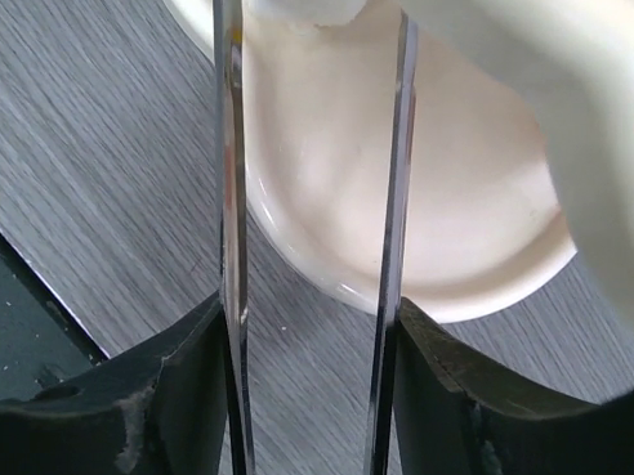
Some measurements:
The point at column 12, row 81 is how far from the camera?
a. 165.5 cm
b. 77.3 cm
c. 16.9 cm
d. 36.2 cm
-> c
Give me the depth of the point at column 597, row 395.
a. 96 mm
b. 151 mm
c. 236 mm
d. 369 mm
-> c
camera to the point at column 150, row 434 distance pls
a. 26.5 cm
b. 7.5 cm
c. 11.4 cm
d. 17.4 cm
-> b
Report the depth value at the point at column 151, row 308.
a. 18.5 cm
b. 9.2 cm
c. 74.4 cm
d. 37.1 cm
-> a
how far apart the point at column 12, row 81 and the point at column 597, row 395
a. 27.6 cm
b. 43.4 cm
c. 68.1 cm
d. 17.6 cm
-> a
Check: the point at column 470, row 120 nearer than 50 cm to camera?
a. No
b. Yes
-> b
